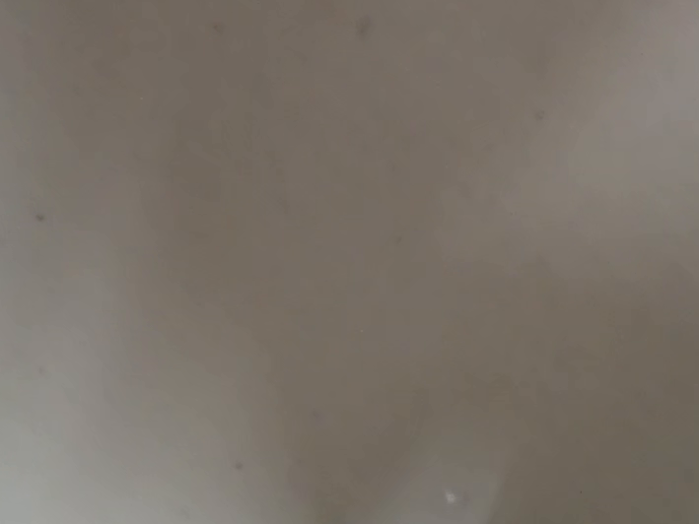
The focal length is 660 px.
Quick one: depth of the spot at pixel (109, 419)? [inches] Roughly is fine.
4
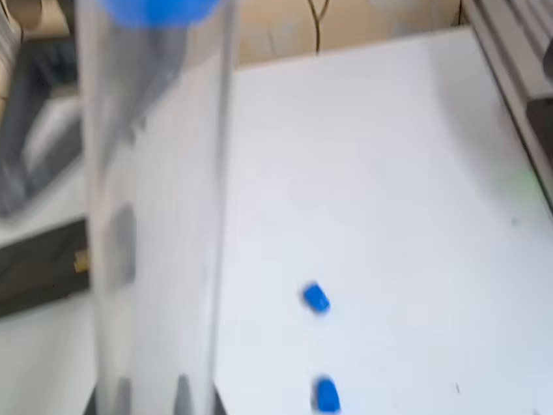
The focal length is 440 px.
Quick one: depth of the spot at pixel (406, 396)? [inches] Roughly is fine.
14
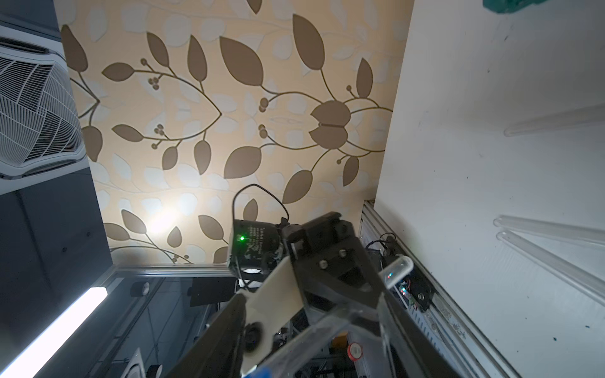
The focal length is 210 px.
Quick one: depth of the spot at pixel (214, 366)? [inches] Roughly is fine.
3
